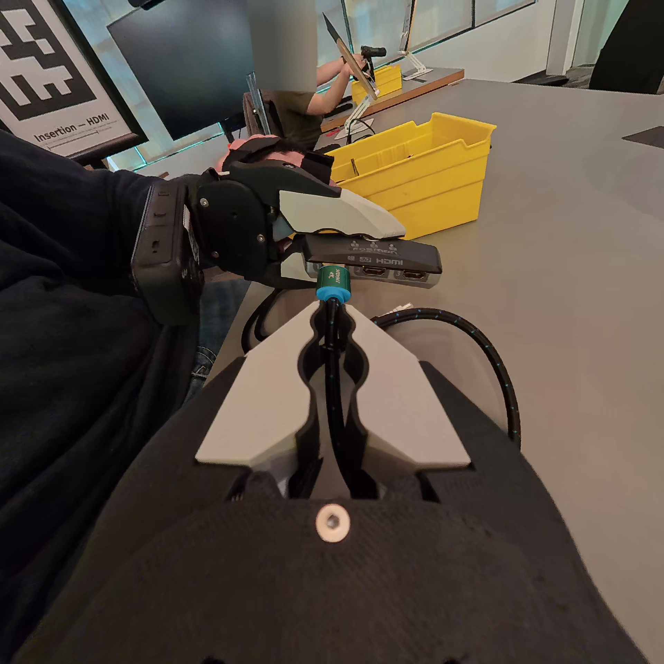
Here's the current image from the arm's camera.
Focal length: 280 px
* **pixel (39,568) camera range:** 215 millimetres
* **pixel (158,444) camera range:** 67 millimetres
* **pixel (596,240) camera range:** 274 millimetres
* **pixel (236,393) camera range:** 81 millimetres
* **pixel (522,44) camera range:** 3587 millimetres
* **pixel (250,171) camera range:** 178 millimetres
